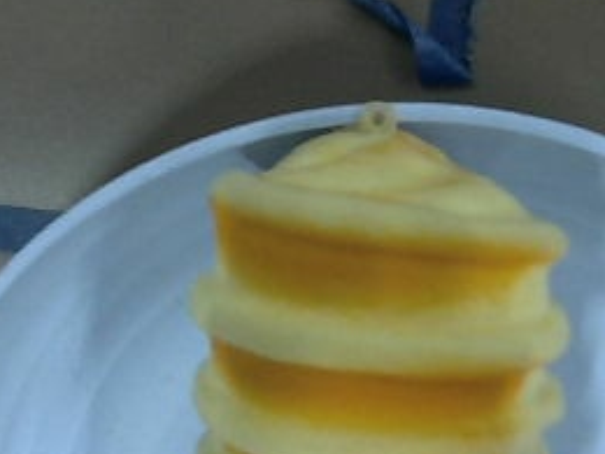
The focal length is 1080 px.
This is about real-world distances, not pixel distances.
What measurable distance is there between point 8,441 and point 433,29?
0.388 feet

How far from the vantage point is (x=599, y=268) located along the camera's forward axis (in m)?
0.210

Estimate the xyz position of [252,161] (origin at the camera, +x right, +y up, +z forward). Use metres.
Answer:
(-0.009, 0.011, 0.188)

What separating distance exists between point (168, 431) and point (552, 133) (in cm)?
10.3

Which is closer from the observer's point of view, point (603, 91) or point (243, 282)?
point (243, 282)

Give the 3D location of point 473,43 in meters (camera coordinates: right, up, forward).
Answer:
(0.033, 0.035, 0.205)

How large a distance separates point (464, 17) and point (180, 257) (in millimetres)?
71

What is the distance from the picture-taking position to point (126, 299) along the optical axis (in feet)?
0.704

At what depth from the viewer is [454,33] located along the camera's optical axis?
205 millimetres

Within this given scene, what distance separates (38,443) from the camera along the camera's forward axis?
22.7 centimetres

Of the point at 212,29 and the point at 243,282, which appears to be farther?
the point at 212,29

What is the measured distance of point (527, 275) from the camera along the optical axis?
173mm

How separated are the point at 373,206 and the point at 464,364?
0.028 m

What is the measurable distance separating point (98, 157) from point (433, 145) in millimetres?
71

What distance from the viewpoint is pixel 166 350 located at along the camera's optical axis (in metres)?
0.223

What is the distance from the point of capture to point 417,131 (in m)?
0.185

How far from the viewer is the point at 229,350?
176 millimetres

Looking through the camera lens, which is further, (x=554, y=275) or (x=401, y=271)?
(x=554, y=275)

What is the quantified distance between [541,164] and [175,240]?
6.9cm

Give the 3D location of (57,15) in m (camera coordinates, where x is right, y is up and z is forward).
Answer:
(-0.048, 0.042, 0.211)

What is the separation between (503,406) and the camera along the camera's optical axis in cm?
17.4
